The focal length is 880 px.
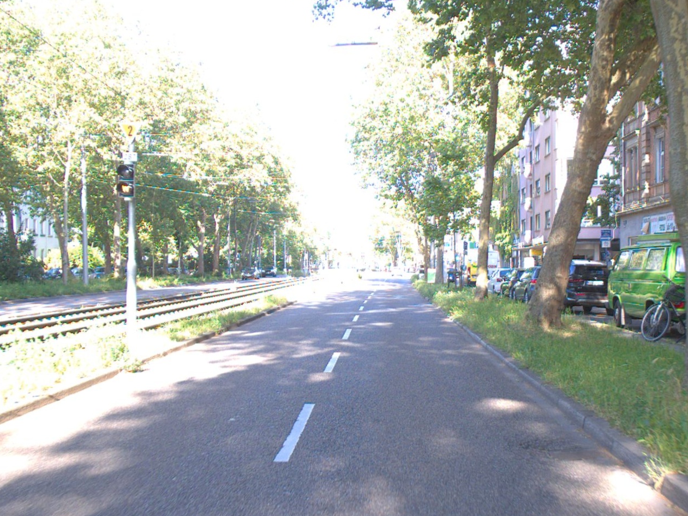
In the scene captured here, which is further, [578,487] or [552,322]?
[552,322]

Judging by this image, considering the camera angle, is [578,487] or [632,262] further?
[632,262]

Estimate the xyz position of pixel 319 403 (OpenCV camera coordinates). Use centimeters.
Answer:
(-27, 155, 992)

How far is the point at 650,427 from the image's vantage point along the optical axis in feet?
23.9

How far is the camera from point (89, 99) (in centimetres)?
5356

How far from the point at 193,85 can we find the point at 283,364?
50543 millimetres

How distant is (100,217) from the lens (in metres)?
75.3

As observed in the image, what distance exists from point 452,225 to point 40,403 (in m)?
32.8

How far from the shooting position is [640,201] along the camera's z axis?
44818 millimetres

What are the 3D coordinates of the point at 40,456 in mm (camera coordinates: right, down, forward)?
(-2416, 1508, 7205)

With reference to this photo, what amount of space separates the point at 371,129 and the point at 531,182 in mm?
31017

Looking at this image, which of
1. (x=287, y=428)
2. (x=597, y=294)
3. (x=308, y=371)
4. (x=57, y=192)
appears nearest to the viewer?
(x=287, y=428)

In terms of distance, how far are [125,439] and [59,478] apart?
4.49 ft

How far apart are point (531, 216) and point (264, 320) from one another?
57.8 metres

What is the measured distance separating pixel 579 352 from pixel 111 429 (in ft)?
23.3

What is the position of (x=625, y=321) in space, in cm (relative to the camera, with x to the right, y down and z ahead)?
(642, 137, 1970)

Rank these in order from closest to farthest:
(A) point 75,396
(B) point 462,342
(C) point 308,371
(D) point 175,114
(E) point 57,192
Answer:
(A) point 75,396
(C) point 308,371
(B) point 462,342
(D) point 175,114
(E) point 57,192

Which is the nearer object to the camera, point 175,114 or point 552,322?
point 552,322

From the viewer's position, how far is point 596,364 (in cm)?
1148

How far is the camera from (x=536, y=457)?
7154 mm

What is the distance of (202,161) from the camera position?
67624 mm

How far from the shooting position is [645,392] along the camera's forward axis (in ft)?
28.3

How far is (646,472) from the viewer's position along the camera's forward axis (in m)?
6.64
